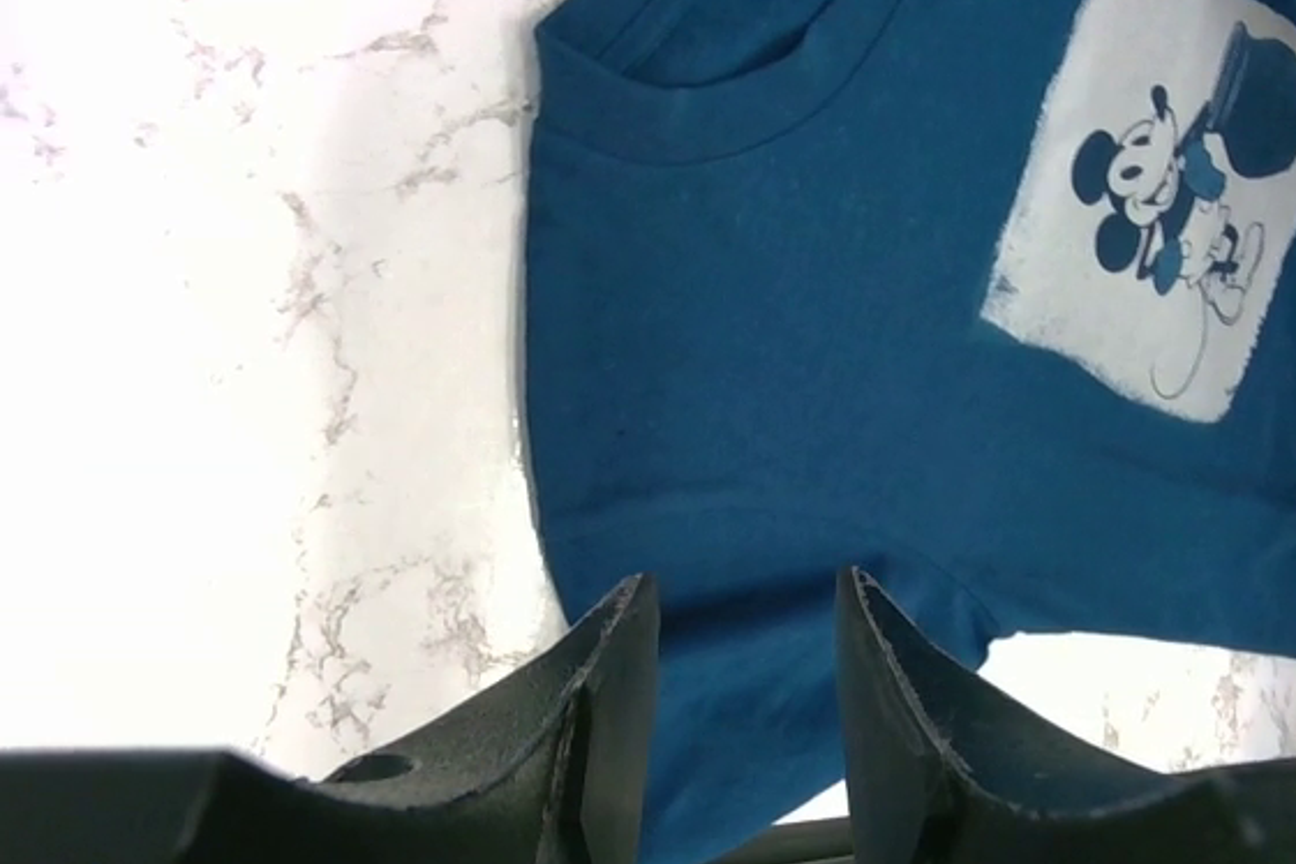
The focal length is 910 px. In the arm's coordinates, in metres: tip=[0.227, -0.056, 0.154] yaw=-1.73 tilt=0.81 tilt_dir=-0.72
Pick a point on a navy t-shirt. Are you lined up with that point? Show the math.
Navy t-shirt: at (1013, 269)
Spot straight below the gripper: (511, 453)
Offset right in the picture ≈ 0.201 m
Offset up in the picture ≈ 0.057 m
Picture right, in the arm's axes = (cos(yaw), sin(yaw)) = (cos(-1.73), sin(-1.73)) = (-0.159, -0.987)
Picture up, in the arm's axes = (-sin(yaw), cos(yaw)) = (0.987, -0.159)
Move = offset right × picture right + offset up × picture up = 0.201 × (-0.159, -0.987) + 0.057 × (0.987, -0.159) = (0.024, -0.207) m
Target = tip + move = (0.227, -0.056) + (0.024, -0.207) = (0.251, -0.263) m
Distance to move = √(0.024² + (-0.207)²) = 0.208 m
Lined up (within 0.02 m)? 0.208 ≥ 0.02, so no
